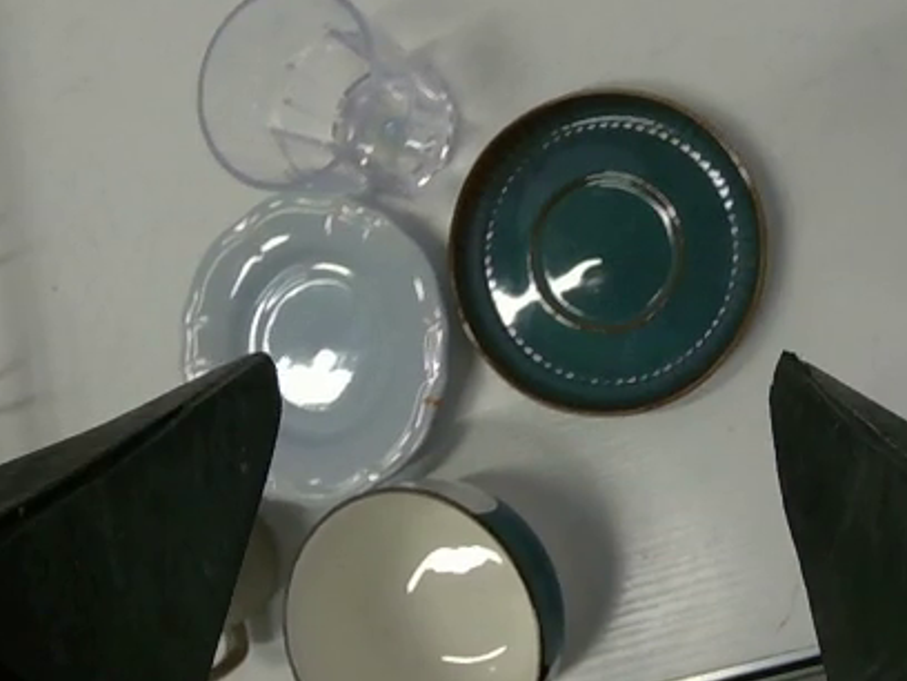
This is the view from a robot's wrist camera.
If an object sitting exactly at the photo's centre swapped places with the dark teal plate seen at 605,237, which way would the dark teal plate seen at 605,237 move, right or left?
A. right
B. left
B.
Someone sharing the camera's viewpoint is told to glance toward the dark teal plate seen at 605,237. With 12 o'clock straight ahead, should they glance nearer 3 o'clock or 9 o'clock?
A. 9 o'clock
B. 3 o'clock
B.
